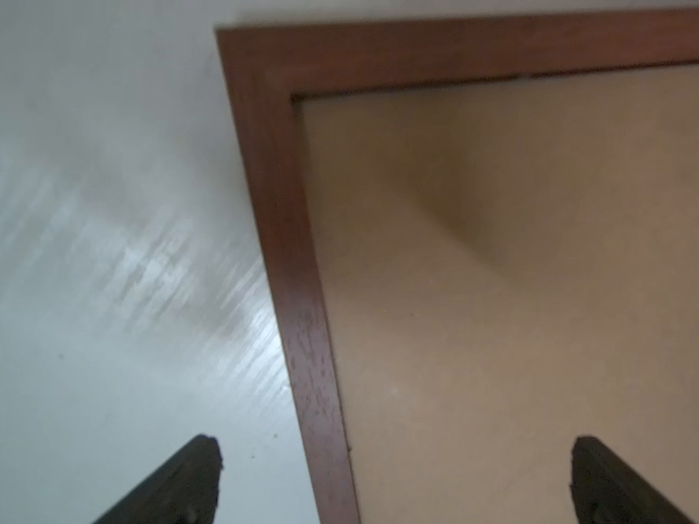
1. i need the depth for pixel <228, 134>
Approximately 11.2 cm.
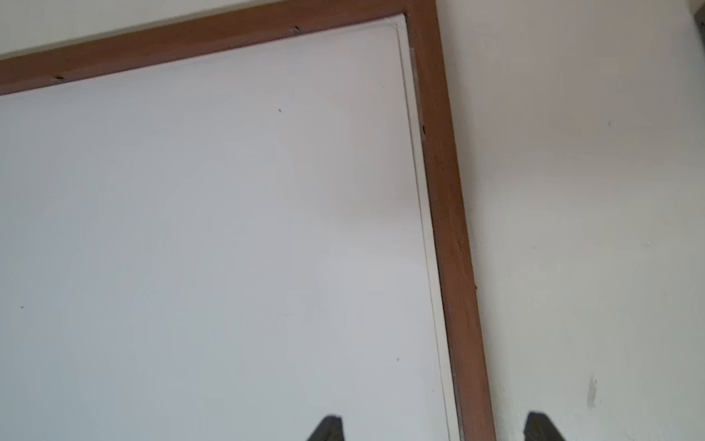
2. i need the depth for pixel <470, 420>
Approximately 18.5 cm.
